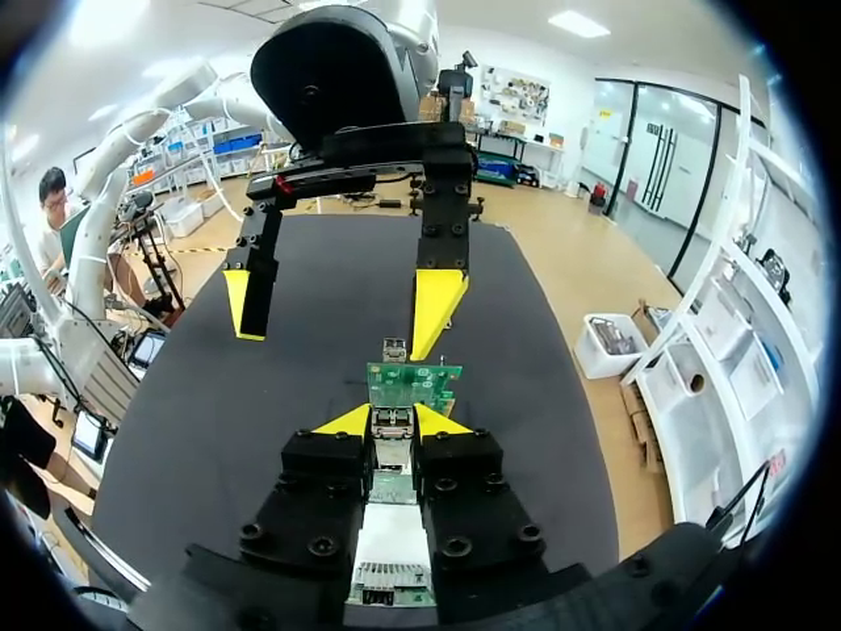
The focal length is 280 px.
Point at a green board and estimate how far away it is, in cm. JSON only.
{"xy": [396, 384], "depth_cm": 19.8}
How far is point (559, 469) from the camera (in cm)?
24.5
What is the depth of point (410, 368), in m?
0.19
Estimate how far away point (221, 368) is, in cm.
32.9
